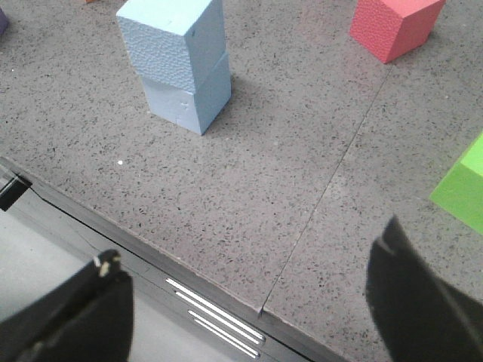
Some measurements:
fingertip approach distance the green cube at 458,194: 0.17 meters
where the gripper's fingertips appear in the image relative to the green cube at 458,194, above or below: Below
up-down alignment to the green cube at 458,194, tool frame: 0.05 meters down
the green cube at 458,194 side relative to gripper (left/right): Right
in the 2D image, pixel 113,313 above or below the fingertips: Below
